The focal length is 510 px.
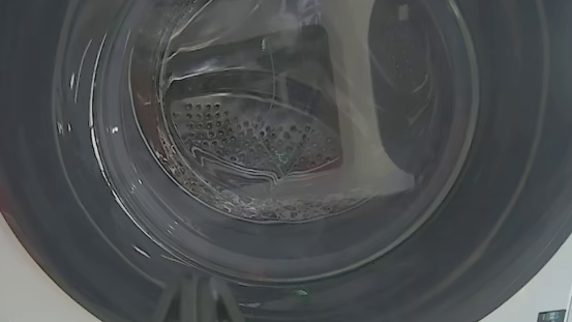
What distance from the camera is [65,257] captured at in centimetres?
40.0

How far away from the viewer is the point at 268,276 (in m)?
0.443

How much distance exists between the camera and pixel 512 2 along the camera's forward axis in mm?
360

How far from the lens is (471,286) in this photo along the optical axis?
0.413 m

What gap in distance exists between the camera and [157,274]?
0.423 meters

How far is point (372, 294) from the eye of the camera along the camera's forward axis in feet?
1.422
